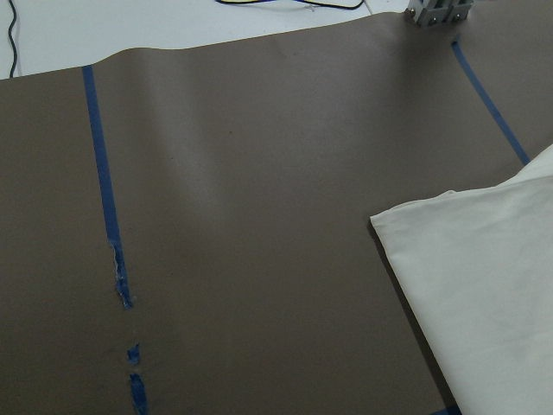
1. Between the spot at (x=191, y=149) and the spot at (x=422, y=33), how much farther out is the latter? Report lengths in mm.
89 mm.
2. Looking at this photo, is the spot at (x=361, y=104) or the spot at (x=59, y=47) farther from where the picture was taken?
The spot at (x=59, y=47).
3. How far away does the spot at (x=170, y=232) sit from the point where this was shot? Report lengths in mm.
342 mm.
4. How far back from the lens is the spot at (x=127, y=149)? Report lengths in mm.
373 mm.
